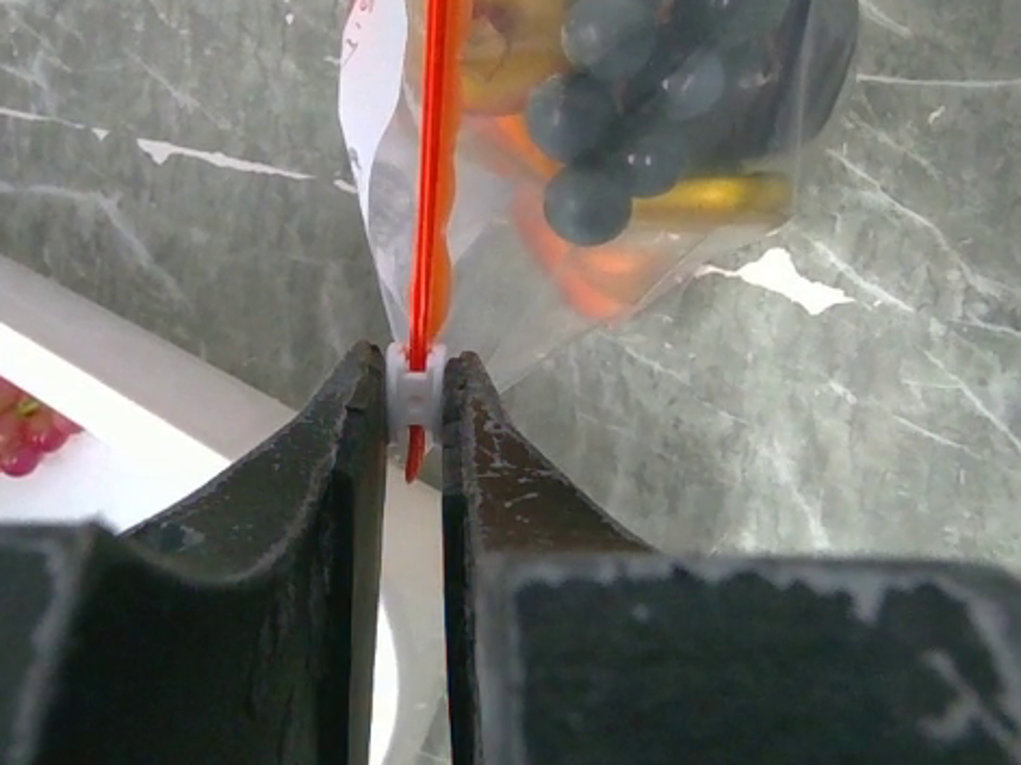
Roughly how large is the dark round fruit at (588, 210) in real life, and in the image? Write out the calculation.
True span: about 1.6 cm
Edge pixels: (588, 163), (588, 245)
Span in pixels = 245 - 163 = 82 px
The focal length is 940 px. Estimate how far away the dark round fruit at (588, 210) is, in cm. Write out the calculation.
Distance = focal length * true span / span in pixels = 940 * 1.6 / 82 = 18.3 cm
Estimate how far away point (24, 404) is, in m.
0.436
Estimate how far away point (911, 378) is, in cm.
32.4
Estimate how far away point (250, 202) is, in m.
0.430
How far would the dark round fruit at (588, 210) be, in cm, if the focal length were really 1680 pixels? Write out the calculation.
Distance = focal length * true span / span in pixels = 1680 * 1.6 / 82 = 32.8 cm
